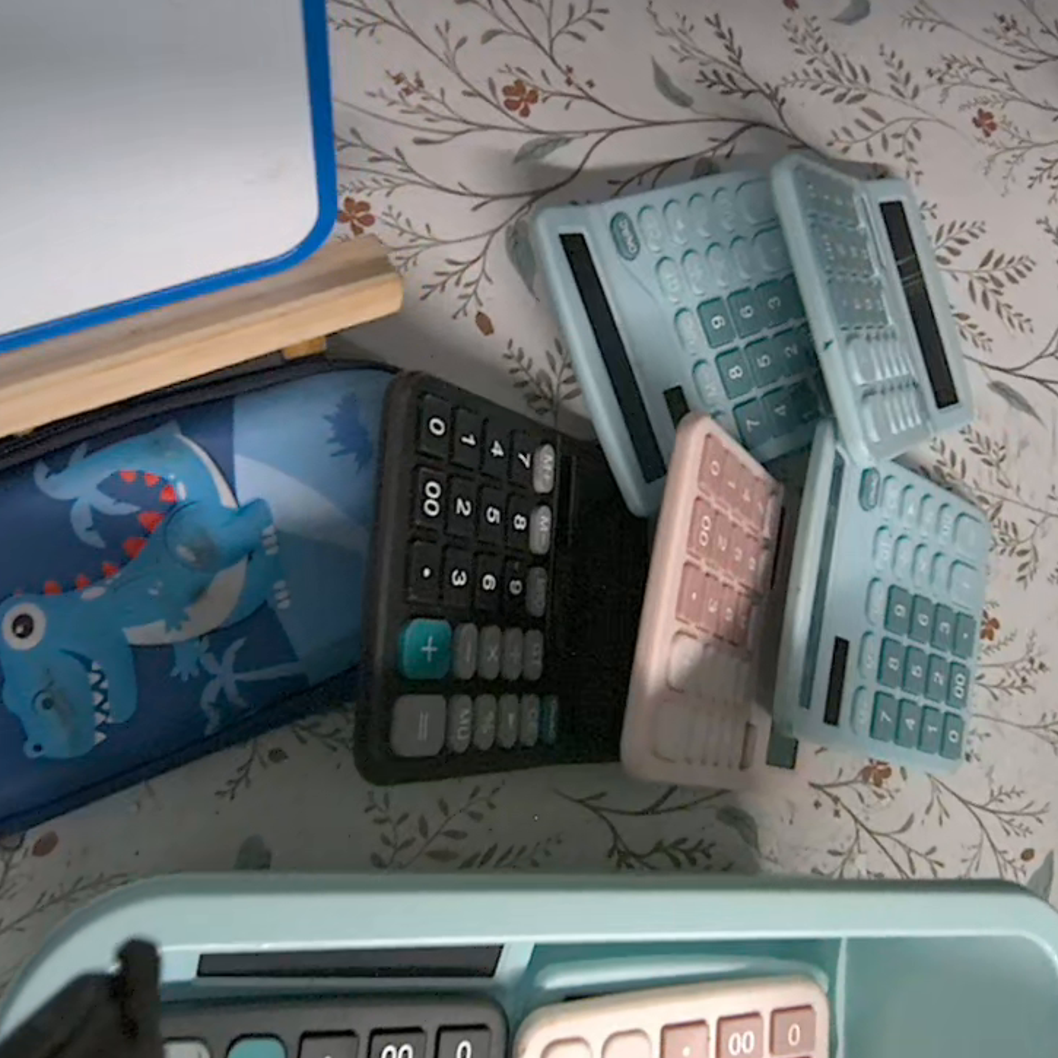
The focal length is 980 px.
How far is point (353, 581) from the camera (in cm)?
33.8
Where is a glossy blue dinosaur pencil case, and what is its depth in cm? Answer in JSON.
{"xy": [85, 600], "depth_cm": 30.2}
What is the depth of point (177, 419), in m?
0.32
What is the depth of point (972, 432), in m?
0.49
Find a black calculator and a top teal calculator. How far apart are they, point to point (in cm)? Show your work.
Black calculator: at (504, 594), depth ≈ 34.1 cm
Top teal calculator: at (844, 241), depth ≈ 40.4 cm
Gap across the image ≈ 18.5 cm
Depth gap = 40.4 − 34.1 = 6.3 cm
Distance = √(gap across the image² + depth gap²) = √(18.5² + 6.3²) = 19.5 cm
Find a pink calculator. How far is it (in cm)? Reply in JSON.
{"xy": [708, 636], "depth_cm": 35.6}
